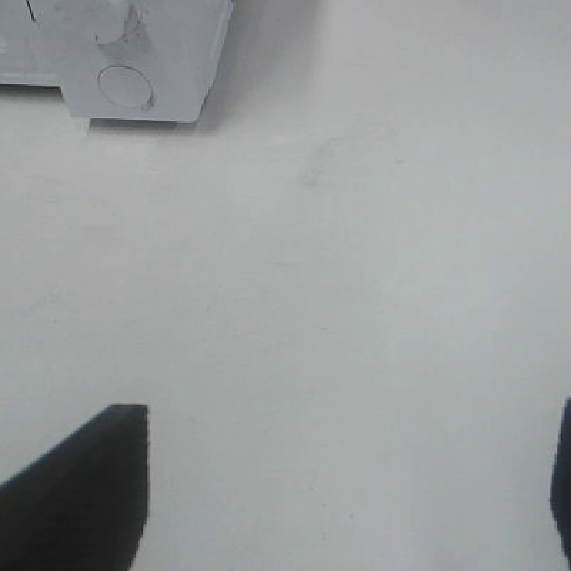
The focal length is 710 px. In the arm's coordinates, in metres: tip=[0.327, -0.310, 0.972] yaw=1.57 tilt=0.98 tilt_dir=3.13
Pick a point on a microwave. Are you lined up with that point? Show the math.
Microwave: pixel (122, 30)
Spot straight below the gripper: below the picture
Offset right in the picture ~ -0.132 m
Offset up in the picture ~ 0.331 m
Picture right, in the arm's axes = (cos(yaw), sin(yaw)) = (cos(1.57), sin(1.57)) = (0.001, 1.000)
Picture up, in the arm's axes = (-sin(yaw), cos(yaw)) = (-1.000, 0.001)
Move = offset right * picture right + offset up * picture up = -0.132 * (0.001, 1.000) + 0.331 * (-1.000, 0.001) = (-0.331, -0.132) m
Goal = tip + move = (0.327, -0.310) + (-0.331, -0.132) = (-0.004, -0.442) m
Length of the move = sqrt((-0.331)**2 + (-0.132)**2) = 0.356 m
Lined up (within 0.02 m)? 0.356 >= 0.02, so no
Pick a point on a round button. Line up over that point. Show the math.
Round button: pixel (126, 87)
Spot straight below the gripper: below the picture
Offset right in the picture ~ -0.143 m
Offset up in the picture ~ 0.342 m
Picture right, in the arm's axes = (cos(yaw), sin(yaw)) = (cos(1.57), sin(1.57)) = (0.001, 1.000)
Picture up, in the arm's axes = (-sin(yaw), cos(yaw)) = (-1.000, 0.001)
Move = offset right * picture right + offset up * picture up = -0.143 * (0.001, 1.000) + 0.342 * (-1.000, 0.001) = (-0.342, -0.143) m
Goal = tip + move = (0.327, -0.310) + (-0.342, -0.143) = (-0.015, -0.453) m
Length of the move = sqrt((-0.342)**2 + (-0.143)**2) = 0.371 m
Already lined up (within 0.02 m)? 0.371 >= 0.02, so no
